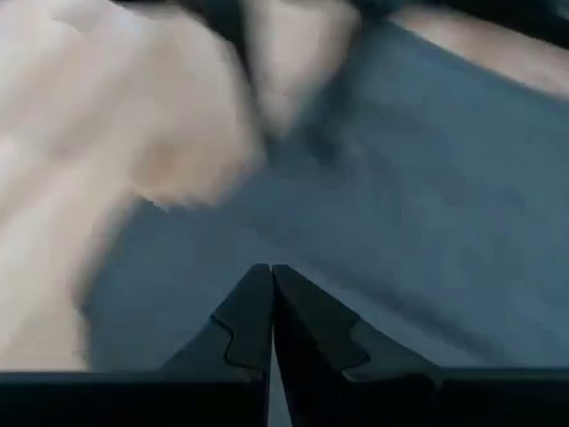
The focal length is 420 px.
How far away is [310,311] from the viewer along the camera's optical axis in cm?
7.7

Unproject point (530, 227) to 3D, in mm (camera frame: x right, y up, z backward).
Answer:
(143, -8, -262)

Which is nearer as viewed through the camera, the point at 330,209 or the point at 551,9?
the point at 330,209

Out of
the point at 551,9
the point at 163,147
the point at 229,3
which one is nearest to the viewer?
the point at 229,3

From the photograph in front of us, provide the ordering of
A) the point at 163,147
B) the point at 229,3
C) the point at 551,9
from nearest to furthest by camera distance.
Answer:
1. the point at 229,3
2. the point at 163,147
3. the point at 551,9

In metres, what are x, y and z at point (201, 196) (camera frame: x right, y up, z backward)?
(-0.045, 0.009, -0.222)

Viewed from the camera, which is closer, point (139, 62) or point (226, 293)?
point (226, 293)

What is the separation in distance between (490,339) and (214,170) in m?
0.165

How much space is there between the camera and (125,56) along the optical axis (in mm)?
270

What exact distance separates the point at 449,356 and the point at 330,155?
0.125 metres

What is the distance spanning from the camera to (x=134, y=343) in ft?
0.569

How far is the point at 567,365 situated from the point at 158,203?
216 mm

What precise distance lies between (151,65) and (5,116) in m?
0.096

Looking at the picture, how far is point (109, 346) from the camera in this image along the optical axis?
170 mm

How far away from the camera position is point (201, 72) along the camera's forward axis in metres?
0.275

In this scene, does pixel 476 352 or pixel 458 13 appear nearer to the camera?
pixel 476 352

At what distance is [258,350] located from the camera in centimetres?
6.2

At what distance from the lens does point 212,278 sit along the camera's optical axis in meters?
0.198

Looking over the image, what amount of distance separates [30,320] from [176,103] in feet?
0.492

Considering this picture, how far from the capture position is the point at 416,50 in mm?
335

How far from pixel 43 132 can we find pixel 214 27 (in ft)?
0.397

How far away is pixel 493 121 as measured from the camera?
1.006 ft

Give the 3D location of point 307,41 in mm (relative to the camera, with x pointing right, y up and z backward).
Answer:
(16, 129, -317)
